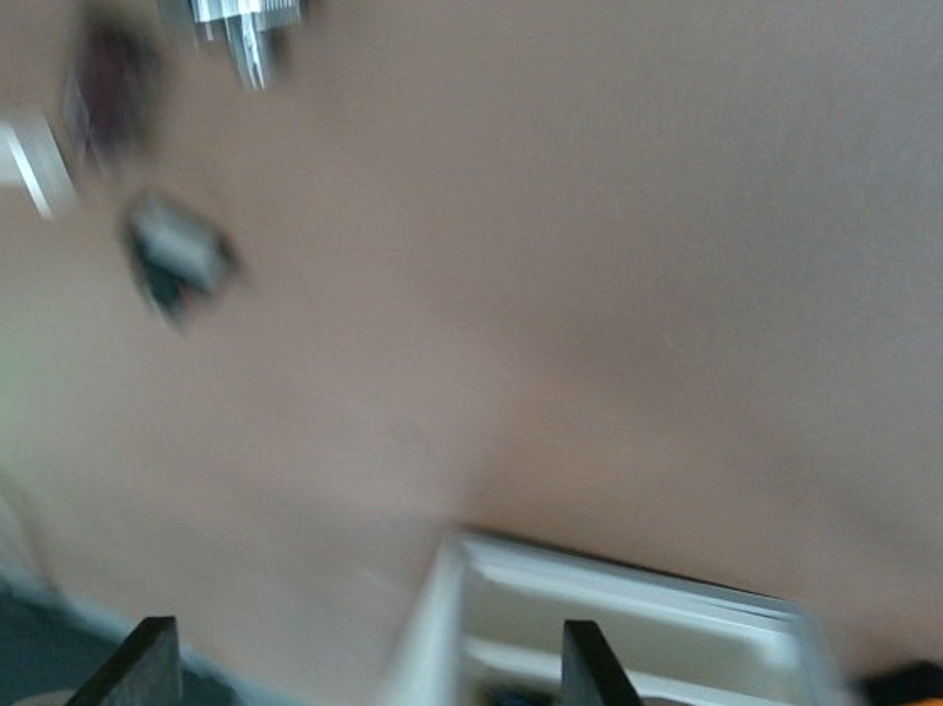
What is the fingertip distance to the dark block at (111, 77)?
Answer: 26.6 centimeters
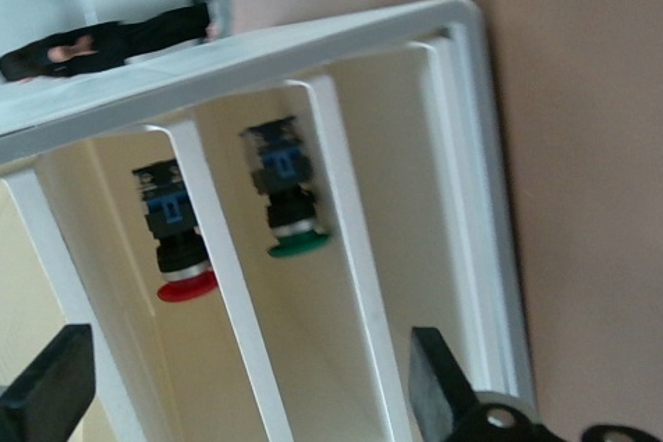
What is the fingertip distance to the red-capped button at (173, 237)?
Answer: 14.2 centimeters
